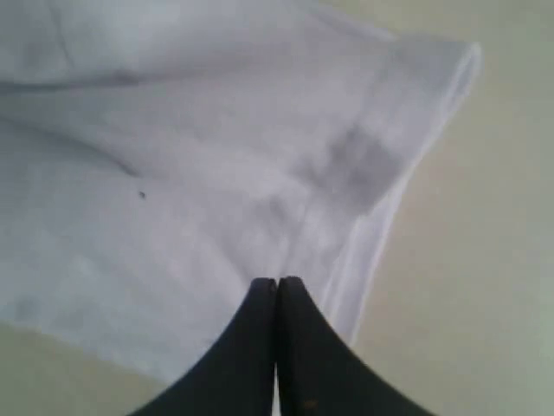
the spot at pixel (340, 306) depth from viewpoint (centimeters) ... 20.3
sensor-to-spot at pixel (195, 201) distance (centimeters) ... 19.9
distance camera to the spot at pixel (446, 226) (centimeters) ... 19.8
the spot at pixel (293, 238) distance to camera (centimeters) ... 20.0
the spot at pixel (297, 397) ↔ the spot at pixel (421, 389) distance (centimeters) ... 16.7
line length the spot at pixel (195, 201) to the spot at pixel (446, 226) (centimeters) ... 11.7
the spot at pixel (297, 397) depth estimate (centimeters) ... 6.5
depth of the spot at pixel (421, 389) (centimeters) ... 20.5
